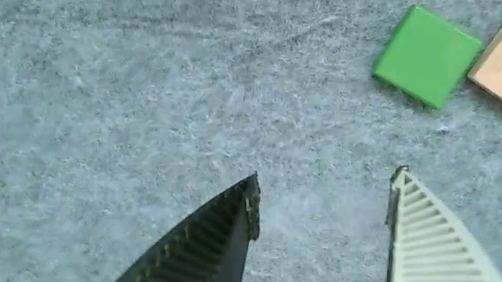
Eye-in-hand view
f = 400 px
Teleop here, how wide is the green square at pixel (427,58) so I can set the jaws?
About 36mm, judging by the image.
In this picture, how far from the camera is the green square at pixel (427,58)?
The green square at pixel (427,58) sits about 177mm away.
